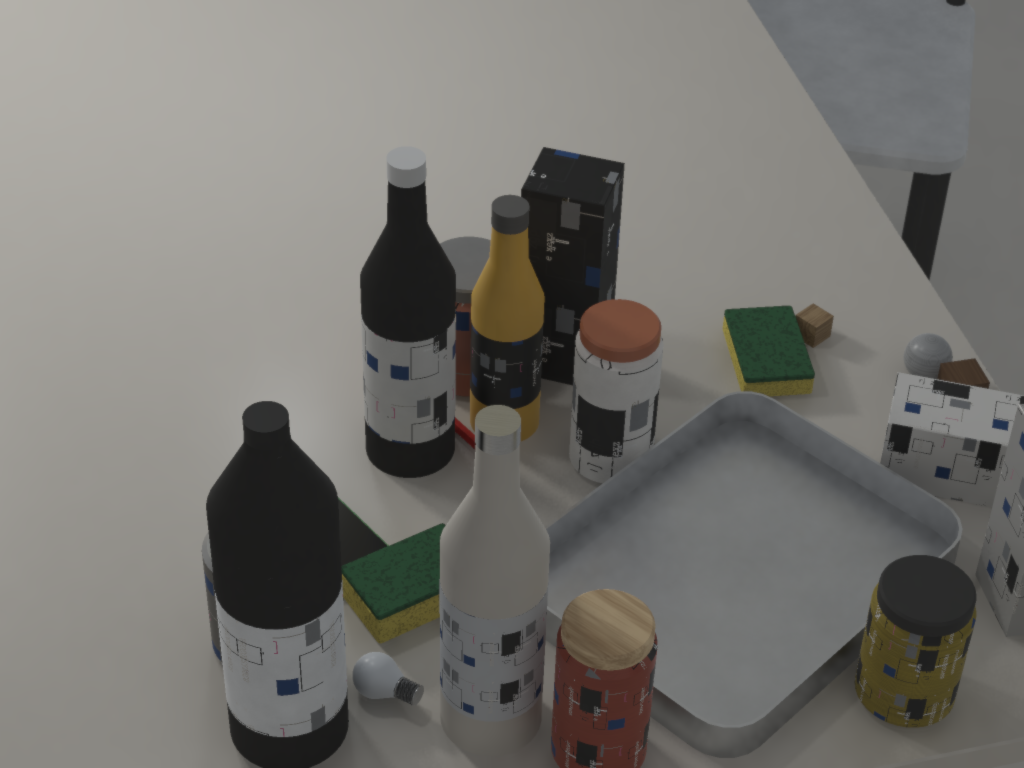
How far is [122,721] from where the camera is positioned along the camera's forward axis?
1.534 m

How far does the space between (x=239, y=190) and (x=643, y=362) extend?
560 mm

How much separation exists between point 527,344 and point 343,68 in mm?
609

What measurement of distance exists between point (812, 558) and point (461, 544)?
39.1 cm

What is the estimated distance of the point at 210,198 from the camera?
2015mm

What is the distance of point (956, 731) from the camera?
5.069 ft

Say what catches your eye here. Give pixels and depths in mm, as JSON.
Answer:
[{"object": "jar", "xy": [614, 387], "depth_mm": 1652}, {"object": "box", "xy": [572, 245], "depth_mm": 1721}]

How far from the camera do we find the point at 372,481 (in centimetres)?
172.9

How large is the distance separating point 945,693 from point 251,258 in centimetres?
78.7

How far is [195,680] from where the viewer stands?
61.61 inches

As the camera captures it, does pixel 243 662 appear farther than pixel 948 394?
No

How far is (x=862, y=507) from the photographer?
171.4 cm

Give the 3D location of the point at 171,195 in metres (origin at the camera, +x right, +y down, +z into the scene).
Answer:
(-0.332, -0.184, 2.017)

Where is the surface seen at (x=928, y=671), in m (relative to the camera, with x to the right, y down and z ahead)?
(0.301, 0.208, 1.496)

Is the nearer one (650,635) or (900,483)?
(650,635)

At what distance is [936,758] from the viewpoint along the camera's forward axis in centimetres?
152.8

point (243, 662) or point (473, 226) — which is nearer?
point (243, 662)

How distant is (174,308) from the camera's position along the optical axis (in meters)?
1.890
